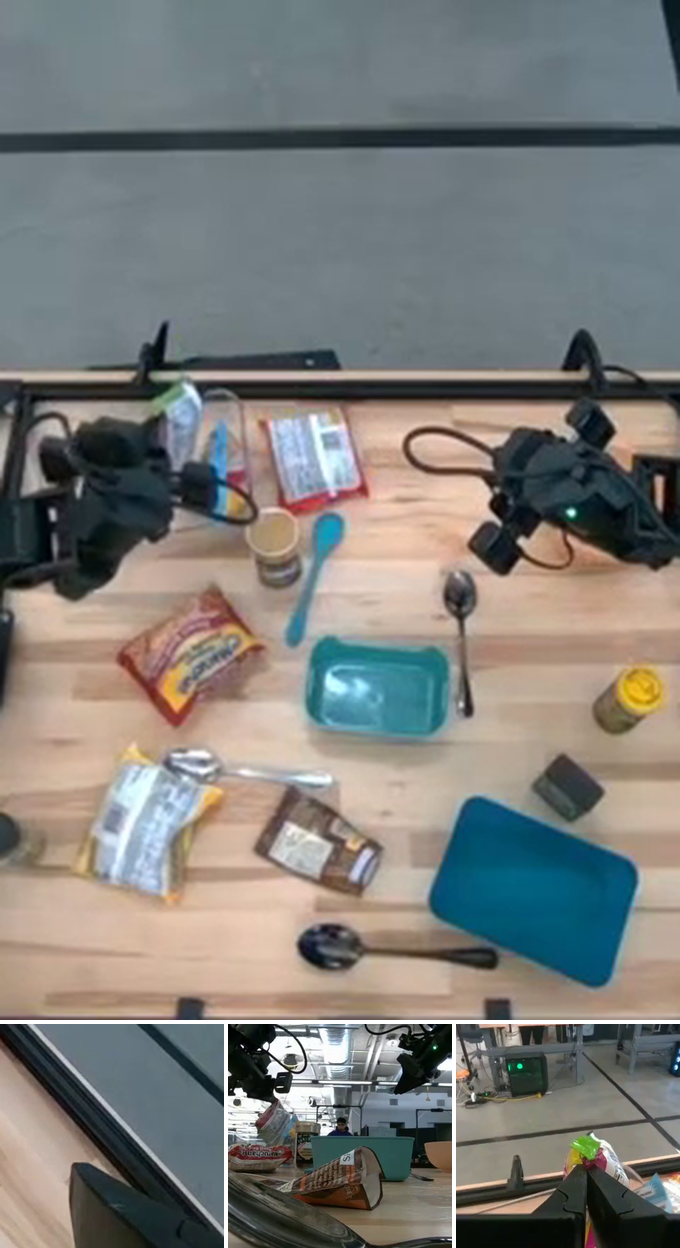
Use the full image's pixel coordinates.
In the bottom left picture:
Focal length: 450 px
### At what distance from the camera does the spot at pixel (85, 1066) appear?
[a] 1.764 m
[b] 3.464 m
a

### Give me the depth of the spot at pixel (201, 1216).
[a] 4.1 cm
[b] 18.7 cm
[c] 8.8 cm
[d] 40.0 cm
d

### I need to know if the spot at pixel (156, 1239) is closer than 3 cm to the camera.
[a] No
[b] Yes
a

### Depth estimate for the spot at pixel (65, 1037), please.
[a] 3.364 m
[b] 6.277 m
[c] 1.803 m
c

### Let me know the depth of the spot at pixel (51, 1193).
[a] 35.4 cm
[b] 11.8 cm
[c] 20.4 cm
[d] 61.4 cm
a

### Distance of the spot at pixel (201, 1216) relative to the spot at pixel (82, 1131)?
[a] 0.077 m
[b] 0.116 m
b

